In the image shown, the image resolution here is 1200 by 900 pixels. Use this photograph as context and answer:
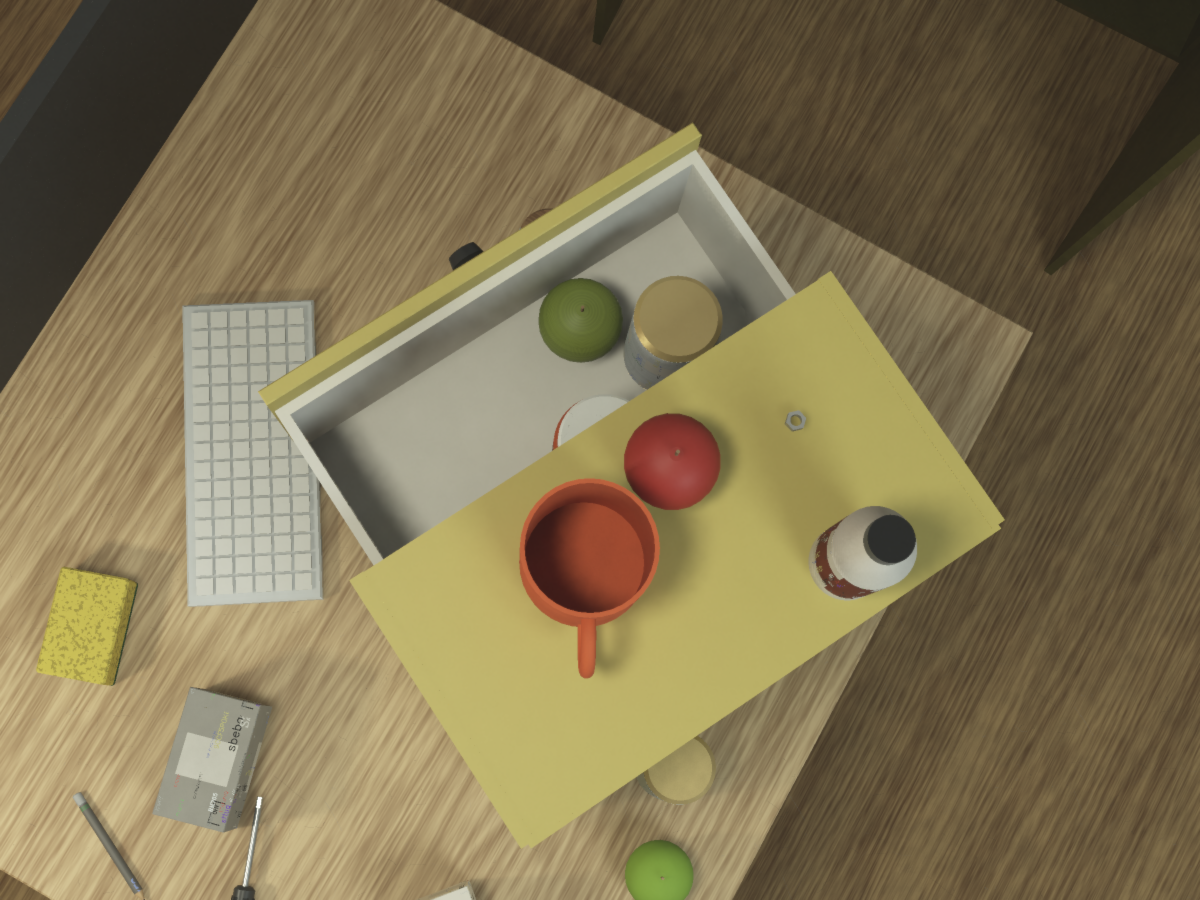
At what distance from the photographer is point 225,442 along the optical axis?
5.341 ft

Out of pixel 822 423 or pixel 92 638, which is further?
pixel 92 638

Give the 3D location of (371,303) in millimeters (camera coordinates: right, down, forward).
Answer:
(-232, -149, 1674)

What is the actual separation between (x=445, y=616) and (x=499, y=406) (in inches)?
9.50

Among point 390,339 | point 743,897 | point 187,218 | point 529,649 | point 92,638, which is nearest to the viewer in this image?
point 529,649

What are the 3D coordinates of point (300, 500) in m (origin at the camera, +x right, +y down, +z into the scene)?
(-0.294, 0.050, 1.619)

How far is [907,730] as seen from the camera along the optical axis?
2475 mm

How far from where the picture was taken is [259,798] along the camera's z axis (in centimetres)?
157.2

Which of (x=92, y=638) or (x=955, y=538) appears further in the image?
(x=92, y=638)

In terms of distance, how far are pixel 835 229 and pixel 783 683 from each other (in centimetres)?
47.1

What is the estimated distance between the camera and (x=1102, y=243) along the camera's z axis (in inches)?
103.26

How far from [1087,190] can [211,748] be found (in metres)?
1.738

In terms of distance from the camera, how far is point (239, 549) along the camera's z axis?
1.608m

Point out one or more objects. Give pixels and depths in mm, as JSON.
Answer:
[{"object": "nut", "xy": [799, 416], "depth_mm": 1164}, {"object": "bottle", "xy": [863, 553], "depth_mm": 1031}]

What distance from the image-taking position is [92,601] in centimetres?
156.8

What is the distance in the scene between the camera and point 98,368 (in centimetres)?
164.8

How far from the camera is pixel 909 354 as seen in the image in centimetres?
169.4

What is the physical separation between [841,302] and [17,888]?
1.723 metres
